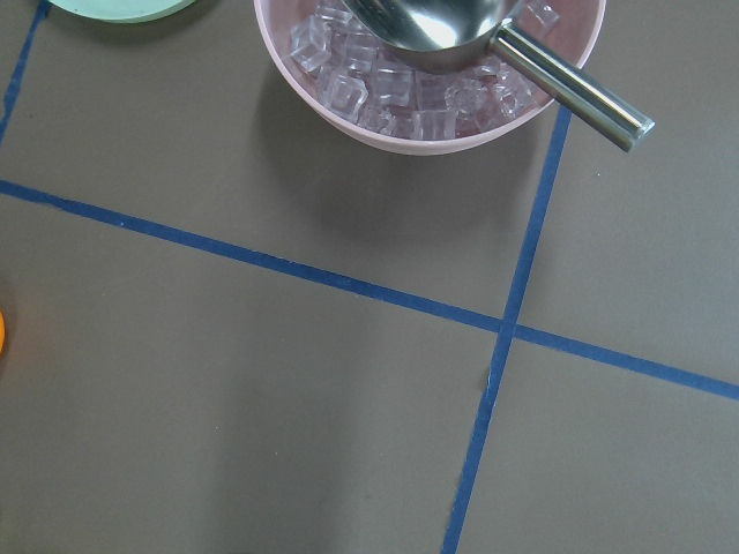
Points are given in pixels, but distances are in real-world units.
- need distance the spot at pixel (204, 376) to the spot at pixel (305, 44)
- About 23.5 cm, straight-line.
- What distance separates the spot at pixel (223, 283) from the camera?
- The spot at pixel (223, 283) sits about 38.4 cm away.
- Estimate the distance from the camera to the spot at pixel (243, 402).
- The depth is 37.7 cm.
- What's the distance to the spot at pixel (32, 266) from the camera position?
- It's about 38.7 cm away.
